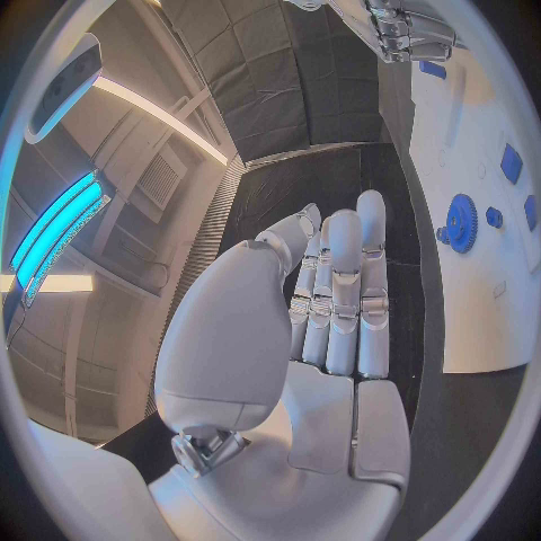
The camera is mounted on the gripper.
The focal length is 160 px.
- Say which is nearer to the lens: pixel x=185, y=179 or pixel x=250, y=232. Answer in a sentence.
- Pretty sure it's pixel x=250, y=232.
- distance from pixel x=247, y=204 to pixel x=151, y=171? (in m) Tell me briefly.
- Approximately 1.27 metres.
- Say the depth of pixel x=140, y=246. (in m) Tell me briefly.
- 1.34 metres from the camera.
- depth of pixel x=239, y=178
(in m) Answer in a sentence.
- I'd say 1.38 metres.
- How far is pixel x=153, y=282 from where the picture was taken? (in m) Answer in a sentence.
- The depth is 1.33 metres.
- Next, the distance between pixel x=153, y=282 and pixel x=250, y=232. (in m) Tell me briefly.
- Close to 1.18 metres.
